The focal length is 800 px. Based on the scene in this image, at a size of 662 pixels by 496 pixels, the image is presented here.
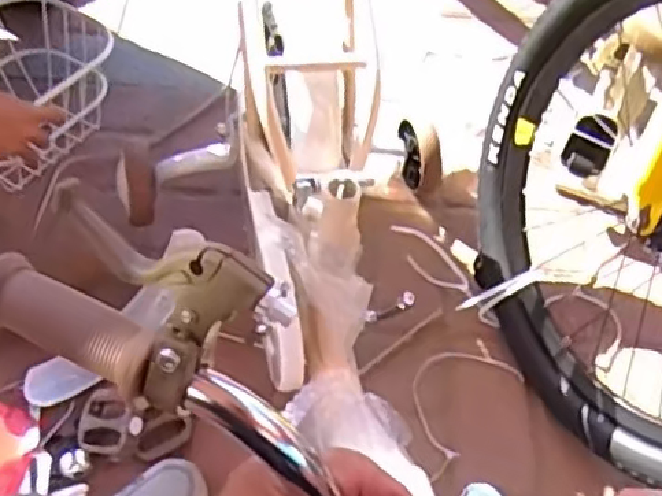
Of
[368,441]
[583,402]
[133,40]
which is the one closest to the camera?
[368,441]

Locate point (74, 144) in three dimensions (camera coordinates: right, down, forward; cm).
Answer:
(-33.7, -13.6, 105.3)

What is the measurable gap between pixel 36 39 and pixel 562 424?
0.827m

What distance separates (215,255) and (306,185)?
0.379 metres

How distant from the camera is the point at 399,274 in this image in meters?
0.988

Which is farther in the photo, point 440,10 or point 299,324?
point 440,10

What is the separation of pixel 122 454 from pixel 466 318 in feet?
1.399

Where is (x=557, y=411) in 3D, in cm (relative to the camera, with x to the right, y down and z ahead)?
(25.0, 18.1, 87.8)

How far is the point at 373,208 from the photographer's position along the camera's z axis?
41.22 inches

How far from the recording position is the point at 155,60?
1284 mm

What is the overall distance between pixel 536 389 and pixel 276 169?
1.314 feet

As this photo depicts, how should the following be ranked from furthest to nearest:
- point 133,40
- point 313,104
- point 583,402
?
point 133,40 → point 583,402 → point 313,104

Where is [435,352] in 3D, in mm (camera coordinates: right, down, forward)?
(125, 125, 953)

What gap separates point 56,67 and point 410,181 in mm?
504

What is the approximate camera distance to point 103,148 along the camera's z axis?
1.083 m

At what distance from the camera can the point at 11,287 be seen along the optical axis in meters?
0.360

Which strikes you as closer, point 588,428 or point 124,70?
point 588,428

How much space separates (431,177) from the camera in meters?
1.012

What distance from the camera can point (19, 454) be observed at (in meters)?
0.841

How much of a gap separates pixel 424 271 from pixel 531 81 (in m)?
0.263

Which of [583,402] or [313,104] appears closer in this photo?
[313,104]

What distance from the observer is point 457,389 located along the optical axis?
939 millimetres

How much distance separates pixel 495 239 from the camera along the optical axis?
94.8 centimetres
